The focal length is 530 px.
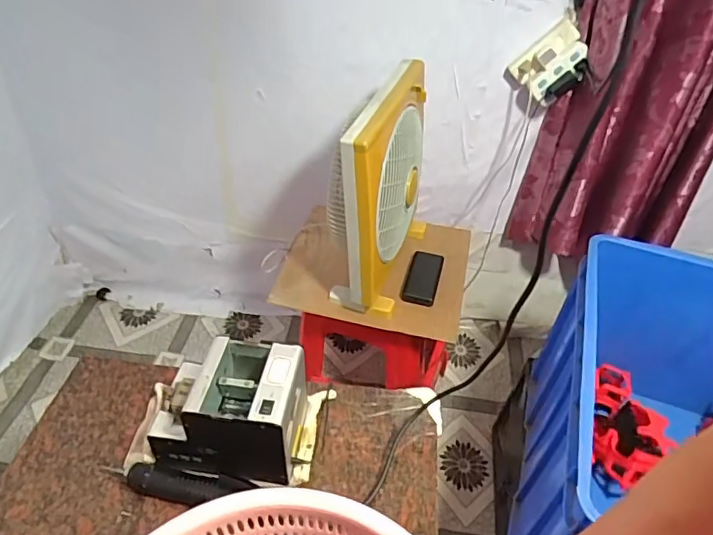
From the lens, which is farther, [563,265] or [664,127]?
[563,265]

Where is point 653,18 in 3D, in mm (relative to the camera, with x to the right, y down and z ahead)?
(679, -569, 1206)

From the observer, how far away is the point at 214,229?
1665mm

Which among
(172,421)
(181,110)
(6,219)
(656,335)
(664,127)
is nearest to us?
(172,421)

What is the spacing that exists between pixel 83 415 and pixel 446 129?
108.2 cm

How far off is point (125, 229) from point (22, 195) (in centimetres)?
29.2

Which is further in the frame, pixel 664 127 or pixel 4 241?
pixel 4 241

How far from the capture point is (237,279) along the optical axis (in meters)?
1.77

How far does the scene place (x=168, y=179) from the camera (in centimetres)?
157.5

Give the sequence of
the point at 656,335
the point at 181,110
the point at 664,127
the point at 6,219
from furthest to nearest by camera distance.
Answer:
the point at 6,219, the point at 181,110, the point at 664,127, the point at 656,335

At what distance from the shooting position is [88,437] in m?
0.76

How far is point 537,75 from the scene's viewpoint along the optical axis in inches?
51.03

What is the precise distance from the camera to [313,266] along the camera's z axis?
1269 mm

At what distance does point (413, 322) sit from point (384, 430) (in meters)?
0.41

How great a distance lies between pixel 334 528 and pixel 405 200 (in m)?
0.70

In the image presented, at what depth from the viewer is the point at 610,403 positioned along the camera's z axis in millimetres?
1157

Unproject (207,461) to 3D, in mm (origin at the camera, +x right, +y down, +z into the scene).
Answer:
(-195, 254, 690)

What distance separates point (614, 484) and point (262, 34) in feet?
3.98

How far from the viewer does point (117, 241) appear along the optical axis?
1.70 meters

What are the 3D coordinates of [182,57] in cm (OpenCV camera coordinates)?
(-42.9, -51.8, 129.7)

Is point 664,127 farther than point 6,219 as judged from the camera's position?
No

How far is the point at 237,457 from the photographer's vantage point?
685 mm

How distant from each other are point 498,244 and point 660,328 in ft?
1.90
